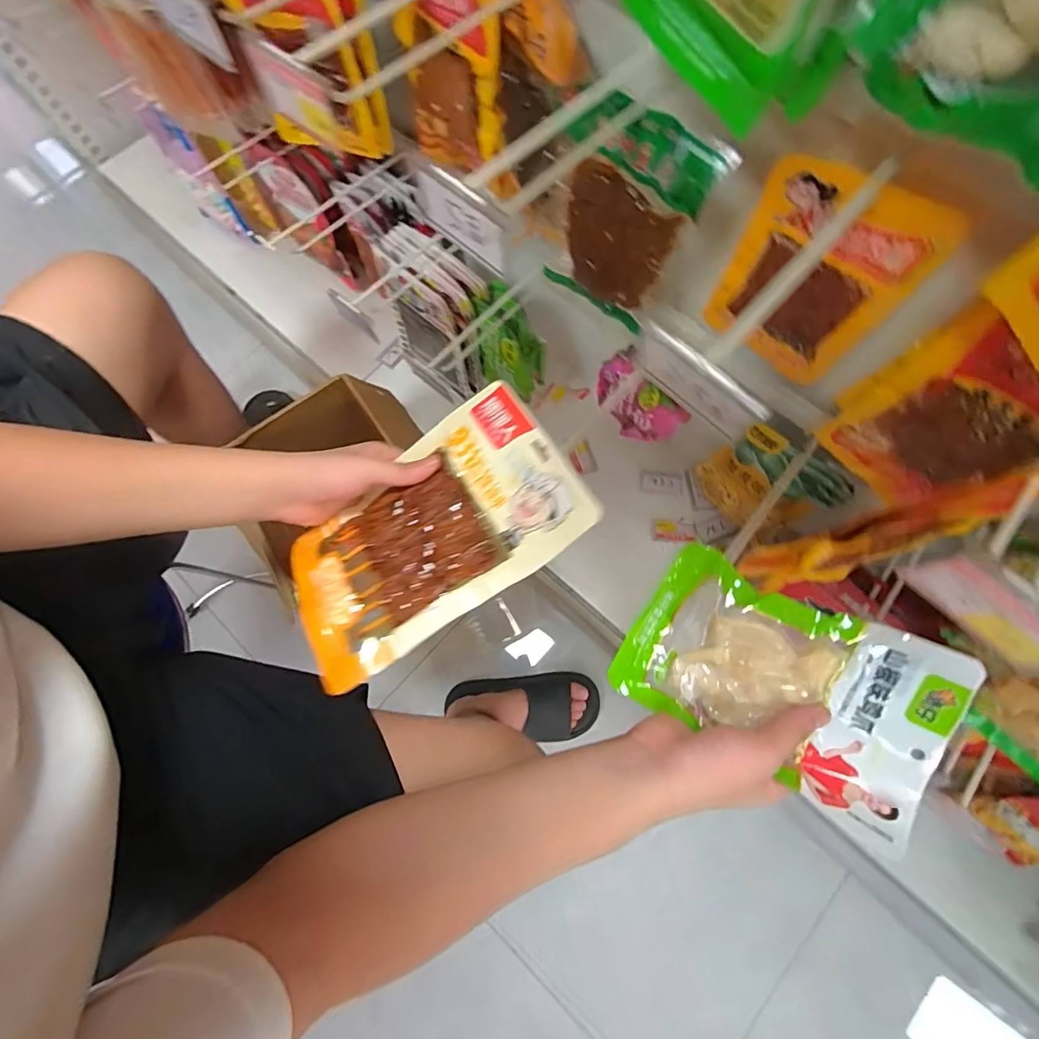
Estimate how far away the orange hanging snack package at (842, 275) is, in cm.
43.4
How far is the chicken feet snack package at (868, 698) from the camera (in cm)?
36.3
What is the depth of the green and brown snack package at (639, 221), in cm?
47.5
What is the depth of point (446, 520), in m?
0.396
